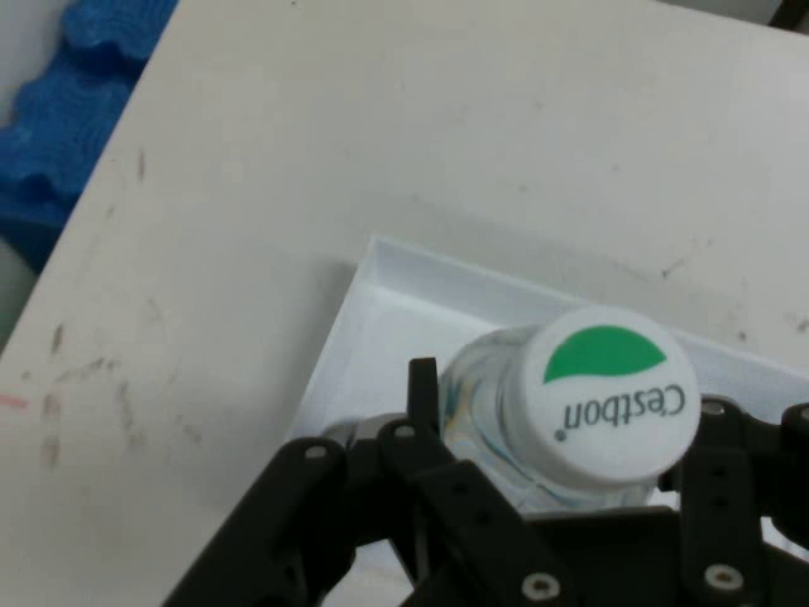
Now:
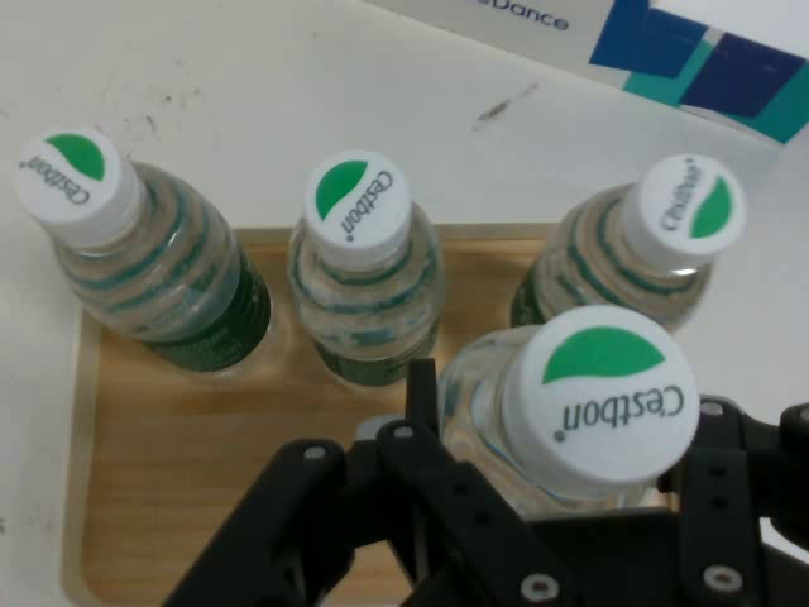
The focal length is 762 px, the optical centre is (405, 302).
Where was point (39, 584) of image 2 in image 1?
out of view
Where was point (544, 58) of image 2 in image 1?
out of view
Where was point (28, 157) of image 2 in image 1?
out of view
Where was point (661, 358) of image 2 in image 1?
moved
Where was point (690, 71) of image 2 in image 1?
out of view
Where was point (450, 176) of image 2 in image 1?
out of view
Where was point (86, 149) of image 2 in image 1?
out of view
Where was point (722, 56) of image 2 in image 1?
out of view
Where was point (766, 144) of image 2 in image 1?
out of view
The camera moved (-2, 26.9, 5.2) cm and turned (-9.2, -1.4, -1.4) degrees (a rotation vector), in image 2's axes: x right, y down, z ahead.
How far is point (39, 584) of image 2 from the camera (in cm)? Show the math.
In image 1: out of view, so can't triangulate
Estimated depth ~ 36.8 cm
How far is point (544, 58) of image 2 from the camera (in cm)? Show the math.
In image 1: out of view, so can't triangulate
Estimated depth ~ 44.7 cm
